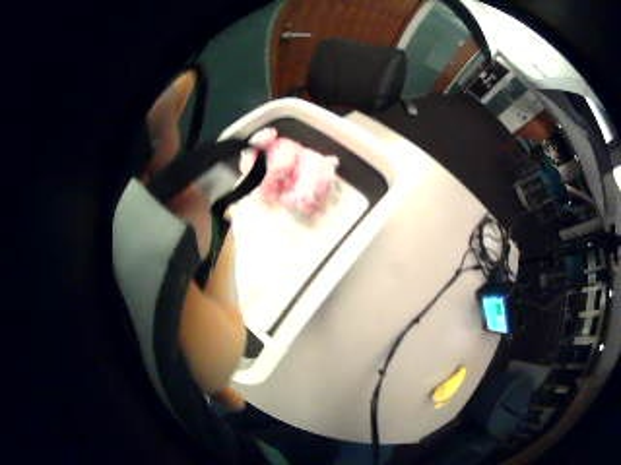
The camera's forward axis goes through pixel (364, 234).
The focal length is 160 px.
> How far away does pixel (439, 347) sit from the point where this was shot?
about 25.7 centimetres
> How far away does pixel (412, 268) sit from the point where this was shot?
about 29.1 centimetres
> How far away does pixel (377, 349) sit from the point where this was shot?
about 23.8 centimetres
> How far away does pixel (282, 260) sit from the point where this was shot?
about 22.8 centimetres
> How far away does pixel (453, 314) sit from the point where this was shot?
about 28.3 centimetres
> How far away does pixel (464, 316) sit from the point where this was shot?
about 28.6 centimetres
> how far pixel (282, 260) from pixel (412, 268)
about 23.1 centimetres
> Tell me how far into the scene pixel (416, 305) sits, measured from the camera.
about 27.1 centimetres
